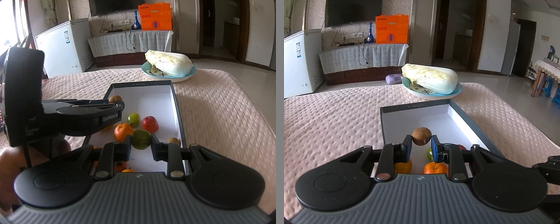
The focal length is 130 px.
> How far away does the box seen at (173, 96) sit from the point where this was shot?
11.7 in
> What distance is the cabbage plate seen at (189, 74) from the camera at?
16.0 in
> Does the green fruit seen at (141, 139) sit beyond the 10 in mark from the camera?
no
